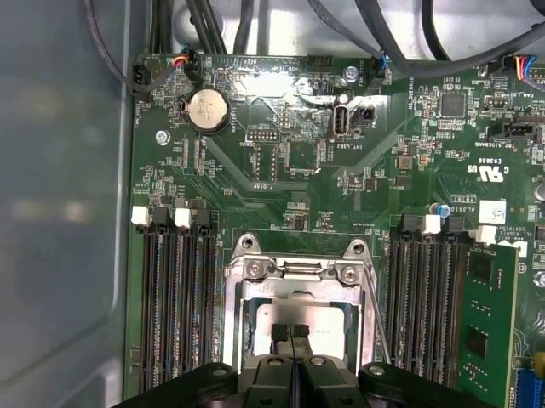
What distance separates pixel (526, 247) from the camera? A rough figure will do. Write numbers in words.
Seventeen centimetres.

Pixel (410, 102) is how far from pixel (460, 314)? A rough figure will do. Write numbers in words.
Eleven centimetres.

Do you have the green card in sight? Answer yes or no.
Yes.

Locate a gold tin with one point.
Not in the image.

